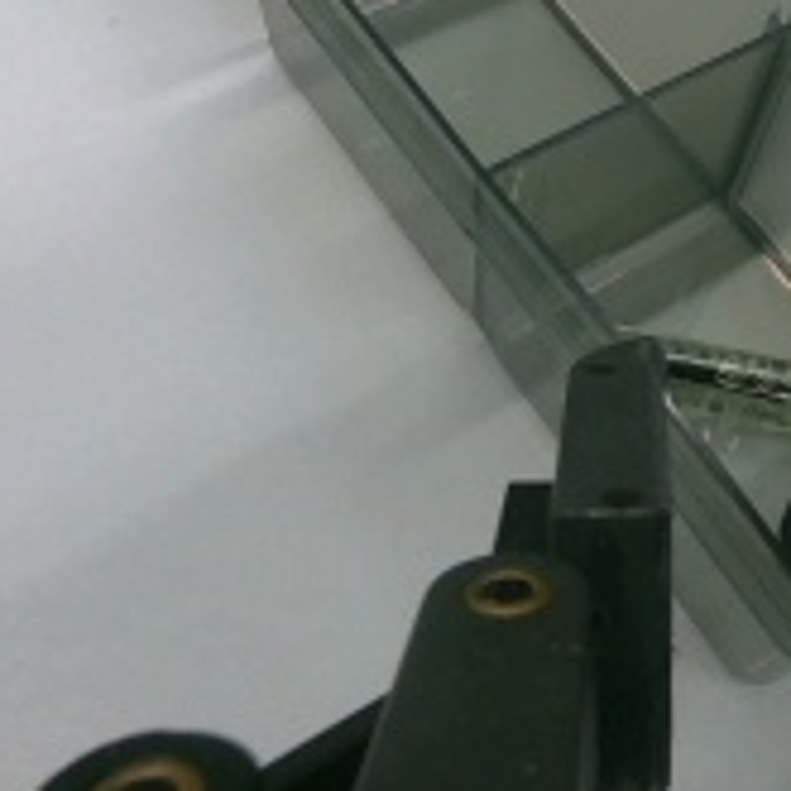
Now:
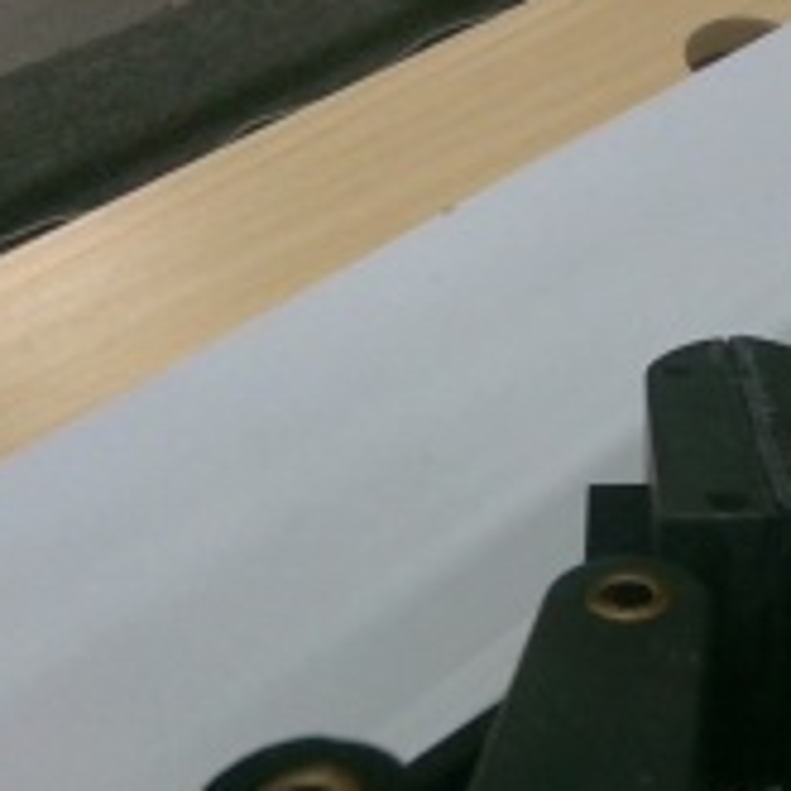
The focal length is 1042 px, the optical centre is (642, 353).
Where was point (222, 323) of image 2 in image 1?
out of view
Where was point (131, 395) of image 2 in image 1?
out of view
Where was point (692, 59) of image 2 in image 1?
out of view
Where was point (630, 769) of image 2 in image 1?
on the gripper
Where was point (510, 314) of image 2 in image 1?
out of view
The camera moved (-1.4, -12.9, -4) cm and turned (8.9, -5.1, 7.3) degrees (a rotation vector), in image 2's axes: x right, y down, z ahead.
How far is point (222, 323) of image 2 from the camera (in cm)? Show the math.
In image 1: out of view, so can't triangulate
Depth by eye ≈ 33.9 cm
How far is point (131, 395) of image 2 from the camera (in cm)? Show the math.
In image 1: out of view, so can't triangulate
Depth by eye ≈ 29.5 cm
